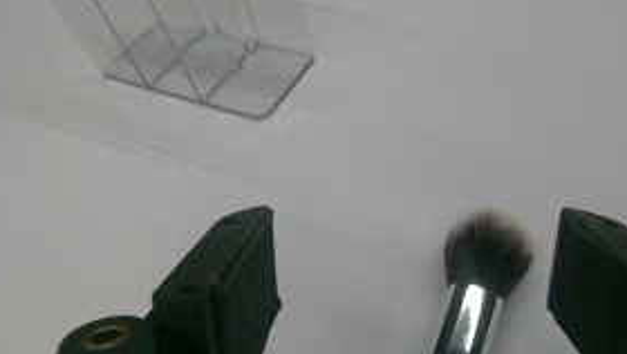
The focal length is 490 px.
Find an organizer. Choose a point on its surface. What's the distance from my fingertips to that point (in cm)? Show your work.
Where the fingertips would meet: at (413, 258), depth ≈ 11.2 cm
Organizer: at (189, 28), depth ≈ 22.3 cm
Ahead = object depth - fingertip depth = 22.3 - 11.2 = 11.1 cm
Right of the fingertips ≈ -9.5 cm
Down from the fingertips ≈ -10.0 cm
Straight-line distance = √(ahead² + right² + down²) = √(11.1² + (-9.5)² + (-10.0)²) = 17.7 cm
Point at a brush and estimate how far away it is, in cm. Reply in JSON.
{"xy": [489, 254], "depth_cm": 17.6}
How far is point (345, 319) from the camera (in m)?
0.192
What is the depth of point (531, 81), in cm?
25.8
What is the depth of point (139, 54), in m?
0.260
